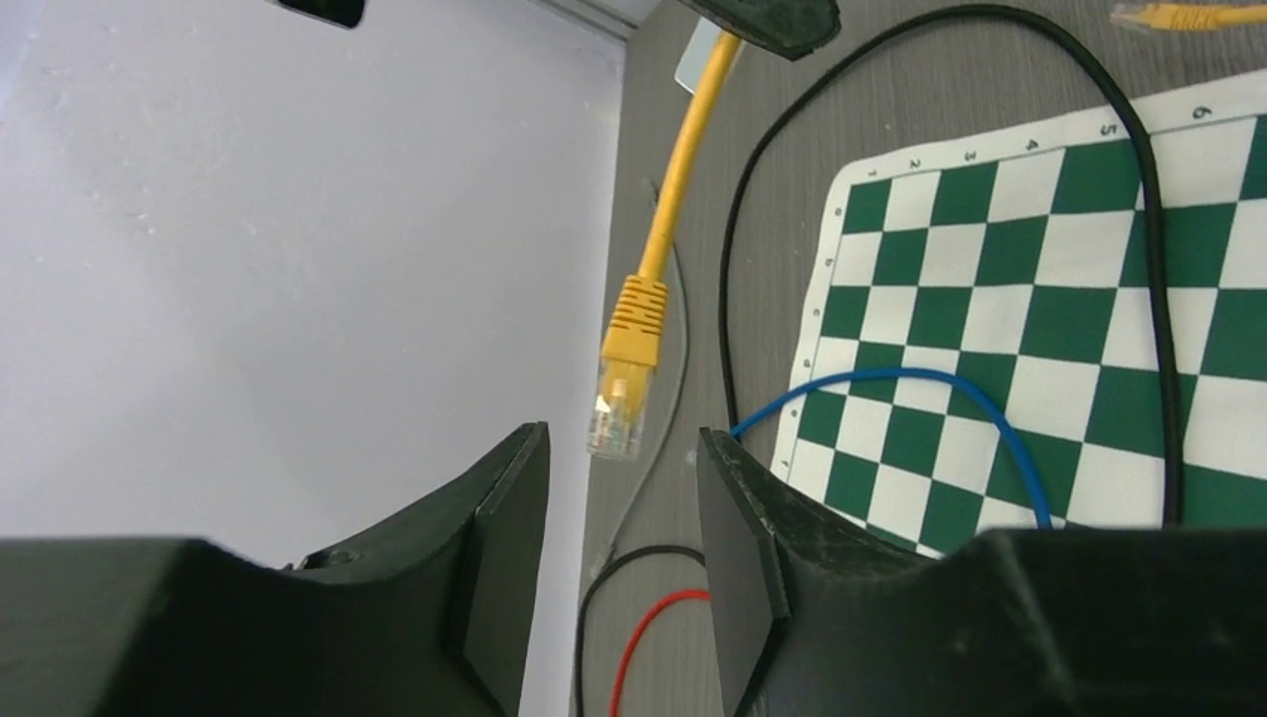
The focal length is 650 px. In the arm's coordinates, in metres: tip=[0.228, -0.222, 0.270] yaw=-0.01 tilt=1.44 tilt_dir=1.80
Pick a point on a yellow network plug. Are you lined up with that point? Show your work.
Yellow network plug: at (635, 327)
Where the gripper would land if it went straight down: (619, 439)
Gap right in the image ≈ 0.010 m
Gap up in the image ≈ 0.024 m
Image right, in the arm's axes = (cos(yaw), sin(yaw)) = (cos(-0.01), sin(-0.01)) = (1.000, -0.010)
Image up, in the arm's axes = (-sin(yaw), cos(yaw)) = (0.010, 1.000)
Move = gap right × image right + gap up × image up = 0.010 × (1.000, -0.010) + 0.024 × (0.010, 1.000) = (0.010, 0.024) m
Target = tip + move = (0.228, -0.222) + (0.010, 0.024) = (0.238, -0.198) m
Length of the move = √(0.010² + 0.024²) = 0.026 m
Lined up (within 0.02 m)? 0.026 ≥ 0.02, so no
